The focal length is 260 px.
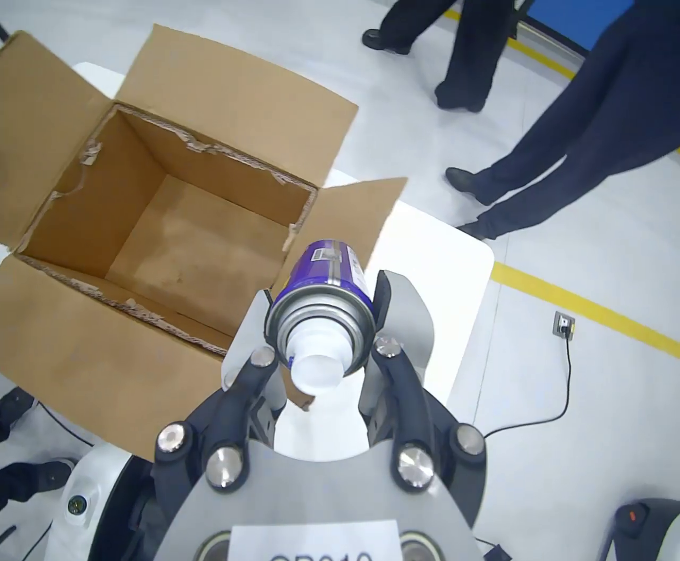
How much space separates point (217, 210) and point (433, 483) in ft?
1.610

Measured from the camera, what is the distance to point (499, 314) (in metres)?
1.106

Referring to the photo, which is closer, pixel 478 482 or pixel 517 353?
pixel 478 482

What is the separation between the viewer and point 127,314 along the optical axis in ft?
0.901

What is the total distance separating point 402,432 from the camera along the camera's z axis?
6.5cm

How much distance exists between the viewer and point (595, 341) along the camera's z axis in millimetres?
1163

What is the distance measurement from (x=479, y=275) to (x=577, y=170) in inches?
21.57

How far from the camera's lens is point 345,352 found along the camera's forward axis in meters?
0.083

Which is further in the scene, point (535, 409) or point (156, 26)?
point (535, 409)

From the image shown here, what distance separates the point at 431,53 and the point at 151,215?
1772mm

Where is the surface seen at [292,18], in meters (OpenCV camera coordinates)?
(-0.205, -1.439, 1.284)

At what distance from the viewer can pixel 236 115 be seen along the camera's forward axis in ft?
1.011

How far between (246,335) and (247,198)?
0.372 meters

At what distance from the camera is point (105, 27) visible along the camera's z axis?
1109 mm

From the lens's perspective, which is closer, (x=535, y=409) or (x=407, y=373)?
(x=407, y=373)

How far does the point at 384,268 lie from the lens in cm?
48.1

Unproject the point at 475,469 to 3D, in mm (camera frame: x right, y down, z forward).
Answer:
(36, 47, 63)
